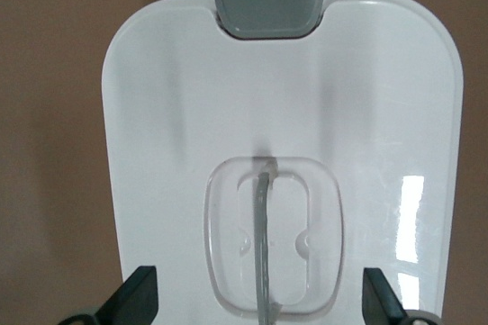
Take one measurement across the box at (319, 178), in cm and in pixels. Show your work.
True size ≈ 23.3 cm
Edges: (111, 178), (456, 178)
Size in pixels = 456 - 111 = 345 px
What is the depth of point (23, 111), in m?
0.407
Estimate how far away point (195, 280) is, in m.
0.259
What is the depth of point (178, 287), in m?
0.261
